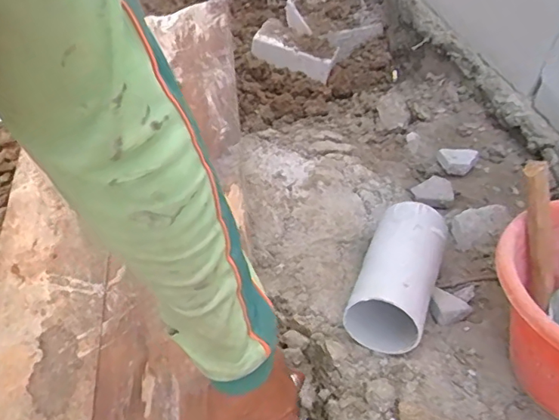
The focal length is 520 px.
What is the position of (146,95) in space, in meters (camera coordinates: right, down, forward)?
(-0.072, -0.062, 0.278)

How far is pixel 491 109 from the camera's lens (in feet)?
3.111

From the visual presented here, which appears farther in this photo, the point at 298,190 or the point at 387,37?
the point at 387,37

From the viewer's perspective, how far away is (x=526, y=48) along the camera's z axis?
0.988m

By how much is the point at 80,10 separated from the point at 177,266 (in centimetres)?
17.7

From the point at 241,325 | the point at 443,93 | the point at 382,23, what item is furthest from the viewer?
the point at 382,23

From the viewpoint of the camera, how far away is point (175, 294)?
371 millimetres

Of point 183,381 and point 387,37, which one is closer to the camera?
point 183,381

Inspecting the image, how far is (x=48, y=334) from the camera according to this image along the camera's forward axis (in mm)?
663

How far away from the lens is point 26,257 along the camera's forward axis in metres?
0.741

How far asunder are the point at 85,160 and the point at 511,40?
0.981 meters

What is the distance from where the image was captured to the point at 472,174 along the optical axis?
87.4cm

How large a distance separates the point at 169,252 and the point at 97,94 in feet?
0.383

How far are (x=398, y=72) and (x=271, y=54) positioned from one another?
1.040 ft

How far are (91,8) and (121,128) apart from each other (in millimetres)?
60

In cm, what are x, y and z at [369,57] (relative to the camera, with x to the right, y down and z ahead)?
(23.0, -38.9, 131.7)

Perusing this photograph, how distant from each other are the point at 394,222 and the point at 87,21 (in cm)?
51.1

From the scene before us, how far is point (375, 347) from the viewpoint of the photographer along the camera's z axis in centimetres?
61.2

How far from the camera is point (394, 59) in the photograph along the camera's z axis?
1280 mm

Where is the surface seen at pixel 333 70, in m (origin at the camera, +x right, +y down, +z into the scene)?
(0.131, -0.338, 1.256)

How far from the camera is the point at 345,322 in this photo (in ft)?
2.048

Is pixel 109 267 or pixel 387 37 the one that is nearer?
pixel 109 267

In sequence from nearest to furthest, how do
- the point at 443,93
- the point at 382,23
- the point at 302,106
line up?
the point at 443,93 → the point at 302,106 → the point at 382,23
